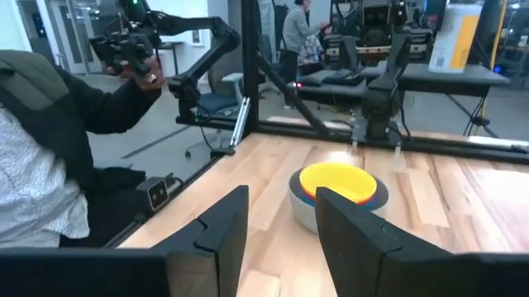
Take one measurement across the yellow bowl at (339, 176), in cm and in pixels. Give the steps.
Real size ~ 11.7 cm
Edges: (300, 178), (376, 185)
Size in the image = sqrt((376 - 300)**2 + (185 - 178)**2) = 76 px
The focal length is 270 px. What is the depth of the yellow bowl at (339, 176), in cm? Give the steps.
Distance = focal length * real size / size in the image = 270 * 11.7 / 76 = 41.6 cm
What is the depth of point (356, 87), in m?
1.133
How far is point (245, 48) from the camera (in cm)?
74.3
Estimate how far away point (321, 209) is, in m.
0.096
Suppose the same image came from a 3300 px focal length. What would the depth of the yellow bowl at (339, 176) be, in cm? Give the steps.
Distance = focal length * real size / size in the image = 3300 * 11.7 / 76 = 508.0 cm
